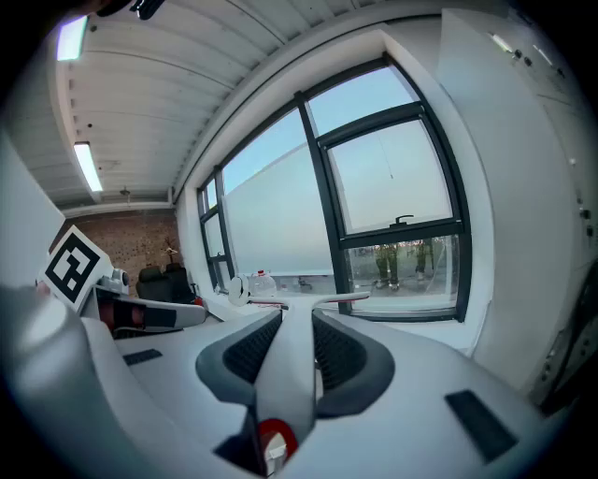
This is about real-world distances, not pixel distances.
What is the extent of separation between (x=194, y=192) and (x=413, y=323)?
403.5cm

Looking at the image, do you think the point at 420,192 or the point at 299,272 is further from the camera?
the point at 299,272

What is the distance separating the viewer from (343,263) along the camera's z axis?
1065 millimetres

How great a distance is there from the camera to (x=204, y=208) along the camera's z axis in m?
2.680

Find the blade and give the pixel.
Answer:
(322, 300)

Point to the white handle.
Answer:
(291,360)

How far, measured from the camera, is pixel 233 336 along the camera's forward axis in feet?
0.209

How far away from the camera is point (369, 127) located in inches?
31.35

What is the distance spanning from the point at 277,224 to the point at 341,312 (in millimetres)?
1045

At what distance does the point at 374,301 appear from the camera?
3.355 ft

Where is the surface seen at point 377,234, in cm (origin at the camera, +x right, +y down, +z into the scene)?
(56.7, -5.3, 92.7)

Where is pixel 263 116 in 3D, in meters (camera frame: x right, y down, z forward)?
(-0.389, -1.467, 1.313)

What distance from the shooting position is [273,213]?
150.6 centimetres

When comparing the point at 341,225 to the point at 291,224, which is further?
the point at 291,224

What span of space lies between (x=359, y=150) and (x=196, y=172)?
267.5cm

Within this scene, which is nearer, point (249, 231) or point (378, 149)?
point (378, 149)

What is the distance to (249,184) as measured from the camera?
1693mm

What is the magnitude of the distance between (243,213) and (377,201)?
159.6cm

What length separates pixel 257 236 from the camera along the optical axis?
1.706 meters

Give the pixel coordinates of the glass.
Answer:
(397, 173)
